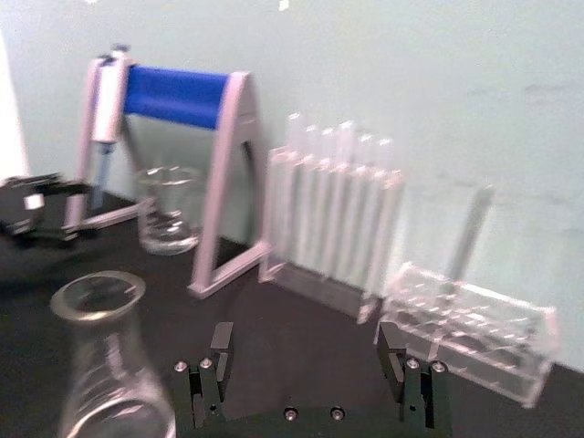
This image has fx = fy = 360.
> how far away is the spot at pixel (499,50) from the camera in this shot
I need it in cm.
34.9 cm
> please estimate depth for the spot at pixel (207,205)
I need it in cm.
43.8 cm
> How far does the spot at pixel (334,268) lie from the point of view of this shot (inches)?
20.4 in
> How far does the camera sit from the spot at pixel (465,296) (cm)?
42.3 cm
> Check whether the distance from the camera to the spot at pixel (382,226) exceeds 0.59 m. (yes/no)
No
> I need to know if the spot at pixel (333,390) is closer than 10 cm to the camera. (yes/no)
No
